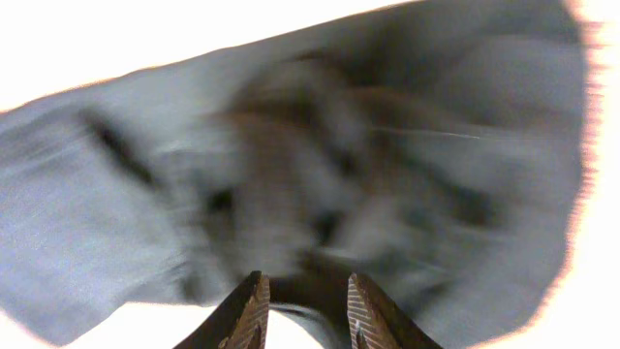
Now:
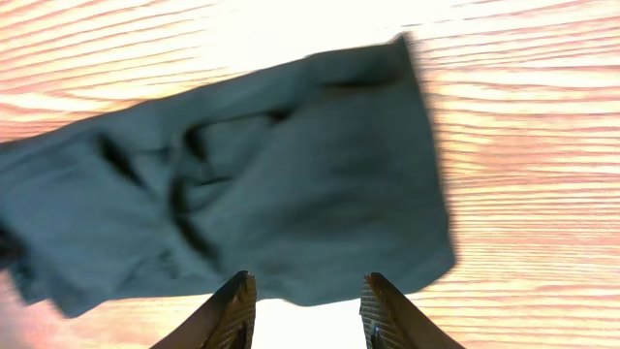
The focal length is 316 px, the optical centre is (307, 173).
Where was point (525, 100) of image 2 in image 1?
out of view
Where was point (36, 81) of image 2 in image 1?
out of view
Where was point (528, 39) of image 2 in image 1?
out of view
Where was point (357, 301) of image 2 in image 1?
hidden
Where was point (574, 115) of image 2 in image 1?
out of view
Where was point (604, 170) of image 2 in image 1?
out of view
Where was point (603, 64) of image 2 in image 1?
out of view
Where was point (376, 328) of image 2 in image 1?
on the gripper
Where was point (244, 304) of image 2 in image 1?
on the gripper
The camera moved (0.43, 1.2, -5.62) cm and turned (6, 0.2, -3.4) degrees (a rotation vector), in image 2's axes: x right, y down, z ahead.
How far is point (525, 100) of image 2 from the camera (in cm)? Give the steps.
Same point in image 1: out of view, so can't triangulate
Estimated depth ≈ 19.3 cm
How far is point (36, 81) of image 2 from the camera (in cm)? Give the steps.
Same point in image 1: out of view, so can't triangulate
Estimated depth ≈ 24.5 cm
